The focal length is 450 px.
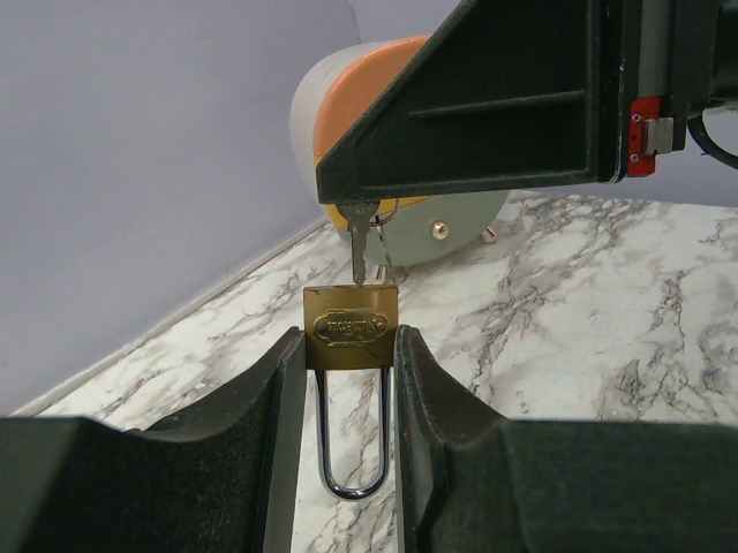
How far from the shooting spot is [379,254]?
514 millimetres

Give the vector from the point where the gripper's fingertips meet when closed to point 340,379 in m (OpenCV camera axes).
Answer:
(-0.024, 0.074, 0.281)

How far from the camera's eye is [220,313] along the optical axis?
0.582 metres

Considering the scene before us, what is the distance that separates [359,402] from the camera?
0.398 m

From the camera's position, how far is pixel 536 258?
1.721ft

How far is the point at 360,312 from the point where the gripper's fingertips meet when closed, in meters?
0.012

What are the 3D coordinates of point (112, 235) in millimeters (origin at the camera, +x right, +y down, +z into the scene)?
(-320, -58, 551)

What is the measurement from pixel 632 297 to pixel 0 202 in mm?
645

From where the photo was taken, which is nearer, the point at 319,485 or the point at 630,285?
the point at 319,485

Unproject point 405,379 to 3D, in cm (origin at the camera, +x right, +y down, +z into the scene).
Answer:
(0.7, 2.1, 10.0)

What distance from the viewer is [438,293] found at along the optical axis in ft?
1.680

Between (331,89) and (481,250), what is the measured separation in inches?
10.46

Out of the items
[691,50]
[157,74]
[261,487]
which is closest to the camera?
[261,487]

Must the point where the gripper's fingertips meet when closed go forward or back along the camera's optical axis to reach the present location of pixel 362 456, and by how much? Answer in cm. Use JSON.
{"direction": "forward", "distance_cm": 20.1}

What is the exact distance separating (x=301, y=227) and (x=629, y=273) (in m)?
0.492

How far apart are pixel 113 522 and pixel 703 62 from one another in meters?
0.147

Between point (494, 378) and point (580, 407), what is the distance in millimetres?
71

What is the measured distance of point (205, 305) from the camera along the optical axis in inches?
24.01

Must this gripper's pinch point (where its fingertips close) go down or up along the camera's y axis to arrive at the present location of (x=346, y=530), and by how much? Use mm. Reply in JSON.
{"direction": "down", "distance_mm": 149}

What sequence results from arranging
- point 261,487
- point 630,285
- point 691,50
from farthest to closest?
point 630,285 > point 691,50 > point 261,487

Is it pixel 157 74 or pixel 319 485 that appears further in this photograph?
pixel 157 74

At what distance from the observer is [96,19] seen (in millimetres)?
490

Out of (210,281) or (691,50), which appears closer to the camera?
(691,50)

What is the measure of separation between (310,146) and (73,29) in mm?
289

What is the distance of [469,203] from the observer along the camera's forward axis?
0.519m

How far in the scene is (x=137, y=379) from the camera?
503 mm

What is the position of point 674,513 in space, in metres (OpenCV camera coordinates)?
(0.020, 0.016, 0.030)
